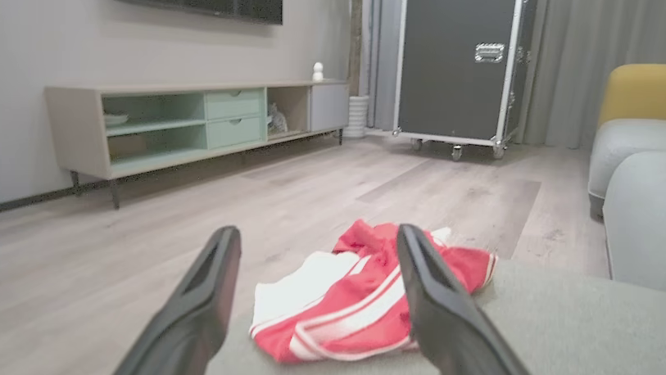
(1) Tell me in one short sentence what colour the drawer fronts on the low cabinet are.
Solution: The drawer fronts are pale mint green.
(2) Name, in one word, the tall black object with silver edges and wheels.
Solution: Case
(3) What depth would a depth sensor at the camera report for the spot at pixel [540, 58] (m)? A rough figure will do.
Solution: Looks like 3.3 metres.
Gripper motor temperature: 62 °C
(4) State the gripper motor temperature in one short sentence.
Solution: The gripper motor temperature is 62 °C.
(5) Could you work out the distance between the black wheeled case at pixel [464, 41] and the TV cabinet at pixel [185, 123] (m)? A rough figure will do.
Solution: It's about 1.7 metres.
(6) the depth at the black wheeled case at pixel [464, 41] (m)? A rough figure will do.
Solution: Maybe 2.5 metres.
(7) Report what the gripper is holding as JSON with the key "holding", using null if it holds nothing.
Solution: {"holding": null}
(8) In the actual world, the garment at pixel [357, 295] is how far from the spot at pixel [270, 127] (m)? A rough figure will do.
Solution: Straight line: 2.4 metres.
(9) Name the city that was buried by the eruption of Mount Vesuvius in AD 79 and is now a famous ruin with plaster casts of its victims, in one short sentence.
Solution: The city was Pompeii.
